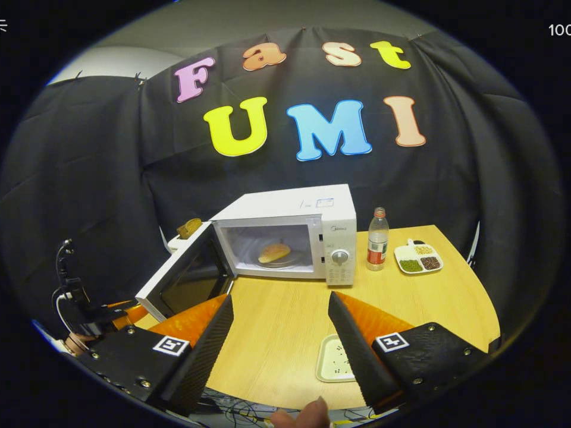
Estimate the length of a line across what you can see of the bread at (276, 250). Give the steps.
Physical size ≈ 11.7 cm
Edges: (258, 259), (288, 246)
Size in the image = √((288 - 258)² + (259 - 246)²) = 33 px
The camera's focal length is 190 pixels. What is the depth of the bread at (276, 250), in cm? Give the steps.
Distance from the camera = focal length × physical size / size in the image = 190 × 11.7 / 33 = 67.4 cm
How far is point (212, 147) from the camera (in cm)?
83.6
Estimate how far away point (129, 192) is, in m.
0.841
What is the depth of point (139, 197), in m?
0.862
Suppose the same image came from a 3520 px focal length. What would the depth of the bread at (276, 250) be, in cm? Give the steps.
Distance from the camera = focal length × physical size / size in the image = 3520 × 11.7 / 33 = 1248.0 cm
